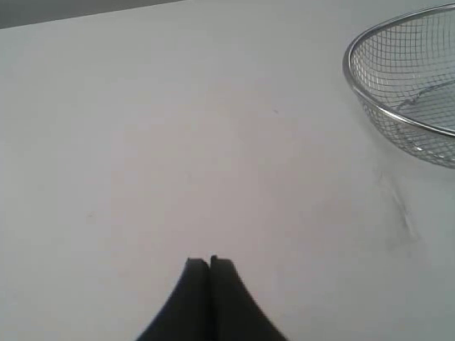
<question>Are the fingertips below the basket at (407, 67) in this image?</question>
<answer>Yes.</answer>
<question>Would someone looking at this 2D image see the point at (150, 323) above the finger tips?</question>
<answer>No.</answer>
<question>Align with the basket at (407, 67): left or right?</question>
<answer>Right.</answer>
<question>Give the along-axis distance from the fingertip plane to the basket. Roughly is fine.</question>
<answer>About 13 inches.</answer>
